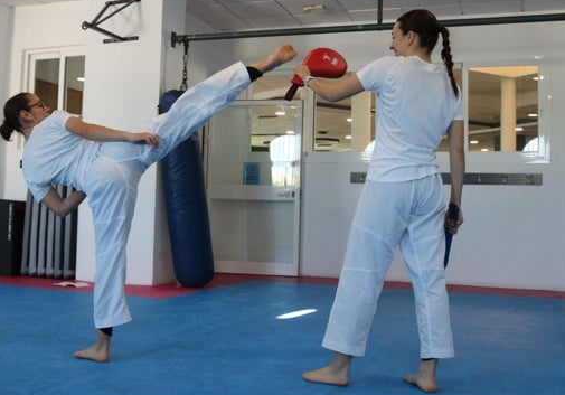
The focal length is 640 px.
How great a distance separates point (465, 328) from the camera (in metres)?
4.15

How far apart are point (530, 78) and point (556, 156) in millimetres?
853

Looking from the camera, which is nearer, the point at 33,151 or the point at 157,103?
the point at 33,151

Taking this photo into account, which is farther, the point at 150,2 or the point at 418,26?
the point at 150,2

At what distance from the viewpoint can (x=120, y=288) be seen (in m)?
3.00

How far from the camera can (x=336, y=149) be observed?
7.18 m

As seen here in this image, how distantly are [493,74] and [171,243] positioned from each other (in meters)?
3.82

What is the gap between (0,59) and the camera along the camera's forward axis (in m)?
7.10

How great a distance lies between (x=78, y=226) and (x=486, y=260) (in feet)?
13.6

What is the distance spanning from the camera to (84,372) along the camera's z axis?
9.23 ft

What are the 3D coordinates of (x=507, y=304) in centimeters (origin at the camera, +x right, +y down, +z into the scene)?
(184, 88, 528)

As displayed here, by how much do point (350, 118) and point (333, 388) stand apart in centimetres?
489

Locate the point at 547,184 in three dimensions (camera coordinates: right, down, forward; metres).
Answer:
(2.68, -0.14, 6.51)

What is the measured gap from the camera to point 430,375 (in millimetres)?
2669

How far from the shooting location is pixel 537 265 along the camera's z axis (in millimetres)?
6510

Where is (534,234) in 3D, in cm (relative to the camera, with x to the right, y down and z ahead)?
(255, 37, 652)

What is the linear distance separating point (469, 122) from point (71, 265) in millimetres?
4428

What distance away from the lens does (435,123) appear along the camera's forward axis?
2666 millimetres

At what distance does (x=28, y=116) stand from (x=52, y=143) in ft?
0.86

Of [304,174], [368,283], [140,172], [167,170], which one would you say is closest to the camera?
[368,283]

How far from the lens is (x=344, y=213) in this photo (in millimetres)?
7101

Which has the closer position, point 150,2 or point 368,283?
point 368,283

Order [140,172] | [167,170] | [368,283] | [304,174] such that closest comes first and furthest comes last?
1. [368,283]
2. [140,172]
3. [167,170]
4. [304,174]
